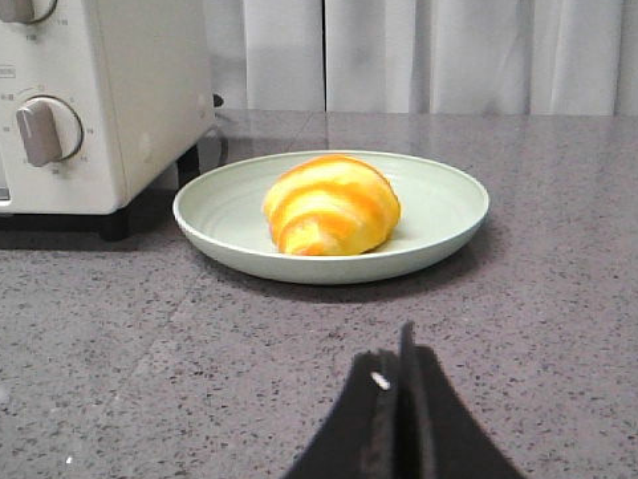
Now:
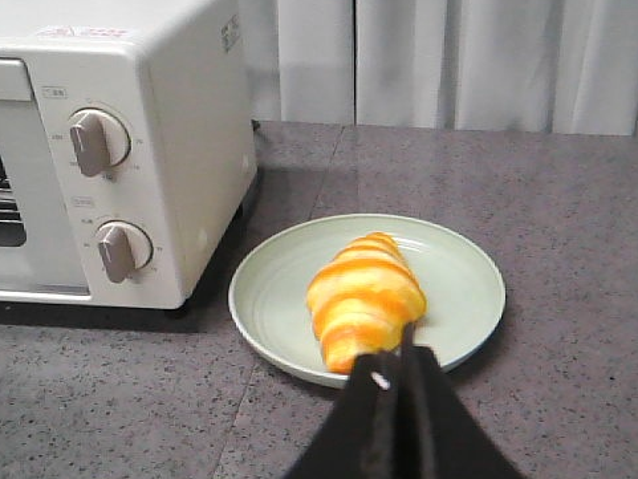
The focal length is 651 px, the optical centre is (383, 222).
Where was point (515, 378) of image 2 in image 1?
[505, 279]
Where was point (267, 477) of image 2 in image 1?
[206, 362]
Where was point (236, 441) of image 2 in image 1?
[172, 333]
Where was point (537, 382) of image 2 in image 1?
[531, 282]
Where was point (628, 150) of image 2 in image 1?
[610, 124]
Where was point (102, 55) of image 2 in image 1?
out of view
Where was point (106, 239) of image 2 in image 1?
[26, 107]
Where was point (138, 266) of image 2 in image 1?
[65, 154]
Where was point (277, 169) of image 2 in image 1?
[241, 138]
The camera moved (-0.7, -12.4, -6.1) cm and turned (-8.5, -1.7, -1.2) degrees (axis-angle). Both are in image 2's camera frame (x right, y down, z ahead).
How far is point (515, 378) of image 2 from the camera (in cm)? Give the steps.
Same point in image 1: (505, 279)
Lens distortion: small
Corrected for the turn = (505, 279) rotated by (8.5, 1.7, 1.2) degrees = (525, 185)
Shift in y = 185 − 378 = -193 px
Pixels from centre = 185 − 222 = -37 px
Depth = (focal length × move down − pixels from centre × move ahead) / shift = (651 × (-12.4) − (-37) × (-6.1)) / (-193) = (-8072.4 − 225.7) / (-193) = -8298.1 / (-193) = 43.0 cm
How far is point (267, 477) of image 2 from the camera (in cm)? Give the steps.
Same point in image 1: (206, 362)
Lens distortion: small
Corrected for the turn = (206, 362) rotated by (8.5, 1.7, 1.2) degrees = (228, 259)
Shift in y = 259 − 477 = -218 px
Pixels from centre = 259 − 222 = 37 px
Depth = (focal length × move down − pixels from centre × move ahead) / shift = (651 × (-12.4) − 37 × (-6.1)) / (-218) = (-8072.4 − (-225.7)) / (-218) = -7846.7 / (-218) = 36.0 cm
